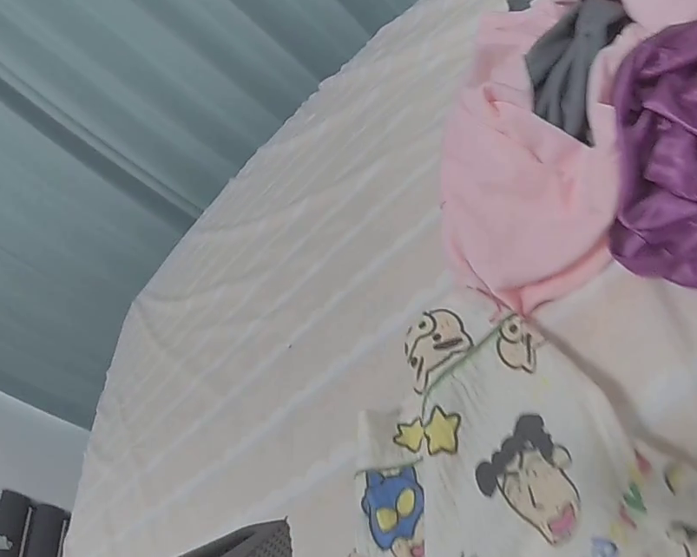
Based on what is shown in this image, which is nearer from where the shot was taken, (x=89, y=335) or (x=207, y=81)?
(x=207, y=81)

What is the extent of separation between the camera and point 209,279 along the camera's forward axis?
0.814 metres

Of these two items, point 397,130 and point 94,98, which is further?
point 94,98

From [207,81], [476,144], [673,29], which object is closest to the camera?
[673,29]

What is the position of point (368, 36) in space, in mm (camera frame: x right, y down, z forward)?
(27, -697, 1242)

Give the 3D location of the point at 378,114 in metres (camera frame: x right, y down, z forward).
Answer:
(0.035, -0.226, 0.612)

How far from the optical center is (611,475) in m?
0.143

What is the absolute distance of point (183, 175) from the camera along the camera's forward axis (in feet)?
4.908

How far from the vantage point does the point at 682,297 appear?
0.549ft

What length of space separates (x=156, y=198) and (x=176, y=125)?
0.269 m

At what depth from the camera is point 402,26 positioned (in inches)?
32.95

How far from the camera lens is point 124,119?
1.372 metres

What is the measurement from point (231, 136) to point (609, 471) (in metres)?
1.459

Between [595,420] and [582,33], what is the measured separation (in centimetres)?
20.1

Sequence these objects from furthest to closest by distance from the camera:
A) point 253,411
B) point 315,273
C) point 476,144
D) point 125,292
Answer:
point 125,292
point 315,273
point 253,411
point 476,144

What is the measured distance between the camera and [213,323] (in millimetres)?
672

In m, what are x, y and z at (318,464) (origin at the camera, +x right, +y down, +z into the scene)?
(-0.026, 0.132, 0.314)

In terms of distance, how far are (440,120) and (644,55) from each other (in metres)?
0.305

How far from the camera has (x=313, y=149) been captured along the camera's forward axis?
75.4cm

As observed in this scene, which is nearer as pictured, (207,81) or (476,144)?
(476,144)

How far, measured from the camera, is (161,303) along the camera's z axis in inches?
42.80

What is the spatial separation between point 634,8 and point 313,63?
1.244 meters

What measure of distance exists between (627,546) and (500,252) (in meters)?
0.161
